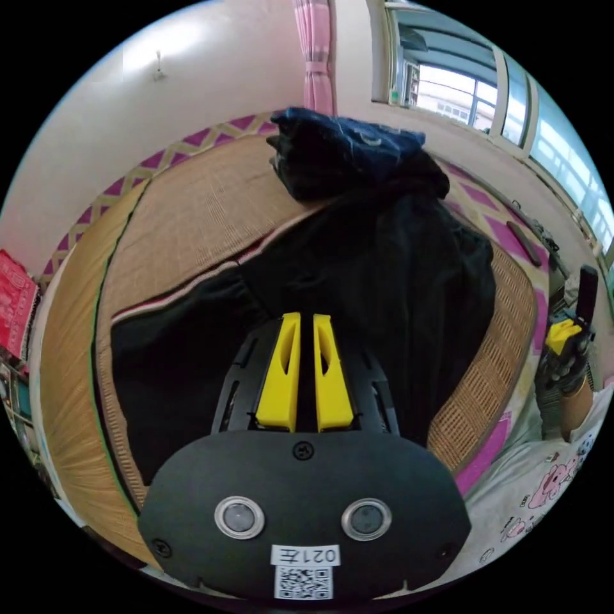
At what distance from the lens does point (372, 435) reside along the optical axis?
0.049 m

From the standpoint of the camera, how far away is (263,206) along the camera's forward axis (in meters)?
0.313

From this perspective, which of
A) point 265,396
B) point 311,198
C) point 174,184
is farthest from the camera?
point 174,184

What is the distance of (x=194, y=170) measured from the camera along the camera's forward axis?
22.68 inches

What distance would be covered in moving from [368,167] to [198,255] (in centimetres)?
31.4

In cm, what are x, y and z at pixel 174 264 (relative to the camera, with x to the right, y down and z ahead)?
(-23.8, -8.1, 25.2)

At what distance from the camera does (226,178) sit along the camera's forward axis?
432mm

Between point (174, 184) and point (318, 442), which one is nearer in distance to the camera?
point (318, 442)

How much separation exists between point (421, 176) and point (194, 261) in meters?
0.448

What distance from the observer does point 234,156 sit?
1.943ft

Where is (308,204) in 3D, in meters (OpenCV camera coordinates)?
(-0.005, -0.202, 0.305)

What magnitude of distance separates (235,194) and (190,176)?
470mm

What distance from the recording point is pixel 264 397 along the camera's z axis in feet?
0.222

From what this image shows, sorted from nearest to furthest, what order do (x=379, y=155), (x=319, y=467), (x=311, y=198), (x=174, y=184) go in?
1. (x=319, y=467)
2. (x=379, y=155)
3. (x=311, y=198)
4. (x=174, y=184)

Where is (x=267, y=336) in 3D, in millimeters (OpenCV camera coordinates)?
(-25, 14, 99)

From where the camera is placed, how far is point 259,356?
8.7 cm

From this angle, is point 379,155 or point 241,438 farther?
point 379,155

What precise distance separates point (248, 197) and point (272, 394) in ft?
1.361

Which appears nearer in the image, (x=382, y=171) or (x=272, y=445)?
(x=272, y=445)

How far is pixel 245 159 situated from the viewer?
53.0cm

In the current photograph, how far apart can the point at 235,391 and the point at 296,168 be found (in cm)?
34.0

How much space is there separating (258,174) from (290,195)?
0.203 metres

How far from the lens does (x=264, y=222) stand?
0.932 ft
